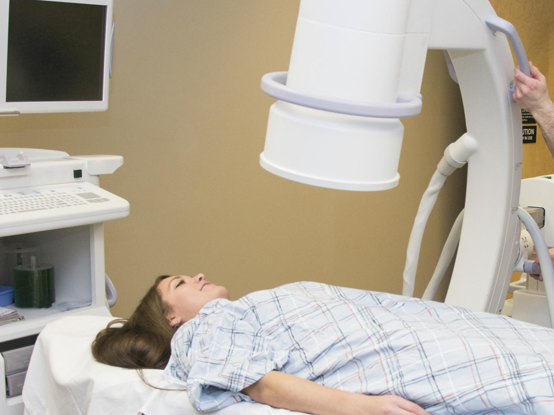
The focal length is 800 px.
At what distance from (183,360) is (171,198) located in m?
1.18

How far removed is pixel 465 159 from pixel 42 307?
1146 mm

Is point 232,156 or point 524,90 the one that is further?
point 232,156

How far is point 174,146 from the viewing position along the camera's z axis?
2826 mm

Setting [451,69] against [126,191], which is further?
[126,191]

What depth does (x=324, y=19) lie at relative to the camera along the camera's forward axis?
102 centimetres

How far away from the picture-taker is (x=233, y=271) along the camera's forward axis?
3111mm

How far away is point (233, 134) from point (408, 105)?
2033 millimetres

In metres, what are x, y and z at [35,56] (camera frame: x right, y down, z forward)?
(-0.60, -0.38, 2.07)

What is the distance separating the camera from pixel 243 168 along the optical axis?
3109 mm

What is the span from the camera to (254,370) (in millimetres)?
1619

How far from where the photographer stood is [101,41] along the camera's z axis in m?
2.20

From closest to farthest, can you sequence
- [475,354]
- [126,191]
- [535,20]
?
[475,354] < [126,191] < [535,20]

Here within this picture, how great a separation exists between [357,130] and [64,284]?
1405mm

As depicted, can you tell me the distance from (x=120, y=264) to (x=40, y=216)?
857 mm

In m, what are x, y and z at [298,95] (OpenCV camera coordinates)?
(0.03, -0.14, 1.01)

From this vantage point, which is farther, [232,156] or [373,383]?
[232,156]

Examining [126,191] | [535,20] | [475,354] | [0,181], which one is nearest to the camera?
[475,354]

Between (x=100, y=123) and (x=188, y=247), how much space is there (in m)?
0.58

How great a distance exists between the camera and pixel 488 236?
5.86 ft

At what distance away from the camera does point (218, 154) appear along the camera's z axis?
3.00 meters

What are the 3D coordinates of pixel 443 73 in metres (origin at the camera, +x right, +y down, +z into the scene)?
(0.88, -0.71, 4.19)

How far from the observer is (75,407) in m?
1.81
